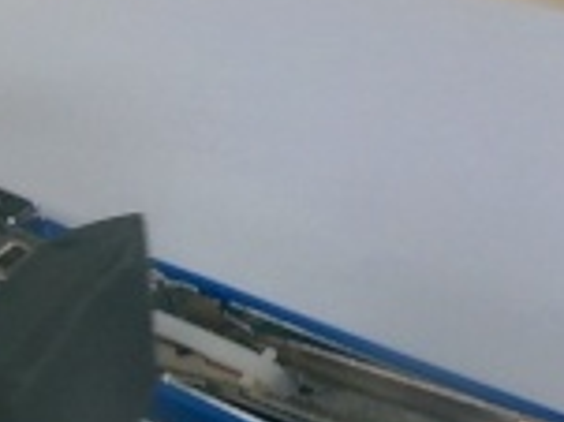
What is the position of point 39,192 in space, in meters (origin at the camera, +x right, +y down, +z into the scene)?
(-0.069, -0.005, 0.244)

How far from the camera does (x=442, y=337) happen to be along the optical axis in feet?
0.58

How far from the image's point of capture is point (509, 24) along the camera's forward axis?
0.29 metres

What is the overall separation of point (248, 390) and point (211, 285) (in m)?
0.03

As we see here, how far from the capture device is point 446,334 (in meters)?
0.18

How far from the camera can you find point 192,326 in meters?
0.15

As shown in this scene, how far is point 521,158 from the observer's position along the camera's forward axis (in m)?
0.22

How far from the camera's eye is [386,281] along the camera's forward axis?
7.61 inches

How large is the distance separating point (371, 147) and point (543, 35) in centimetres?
8.7

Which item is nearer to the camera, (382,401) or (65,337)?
(65,337)

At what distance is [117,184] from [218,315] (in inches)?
4.07

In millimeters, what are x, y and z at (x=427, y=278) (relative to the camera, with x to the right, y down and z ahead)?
(35, 16, 193)

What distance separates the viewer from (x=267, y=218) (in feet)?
0.72

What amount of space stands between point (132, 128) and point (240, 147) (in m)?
0.04

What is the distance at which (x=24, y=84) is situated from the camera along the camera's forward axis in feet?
0.97

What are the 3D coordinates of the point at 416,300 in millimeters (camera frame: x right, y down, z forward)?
(32, 21, 187)

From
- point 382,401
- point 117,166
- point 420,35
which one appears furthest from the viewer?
point 420,35

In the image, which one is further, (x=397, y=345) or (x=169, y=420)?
(x=397, y=345)

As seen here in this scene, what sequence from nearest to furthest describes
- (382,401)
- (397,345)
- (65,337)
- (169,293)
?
1. (65,337)
2. (382,401)
3. (169,293)
4. (397,345)

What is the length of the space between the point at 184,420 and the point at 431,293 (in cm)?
7.3

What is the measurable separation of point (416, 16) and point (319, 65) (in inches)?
1.88

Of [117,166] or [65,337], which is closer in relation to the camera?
[65,337]

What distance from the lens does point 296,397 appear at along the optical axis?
13.1 centimetres
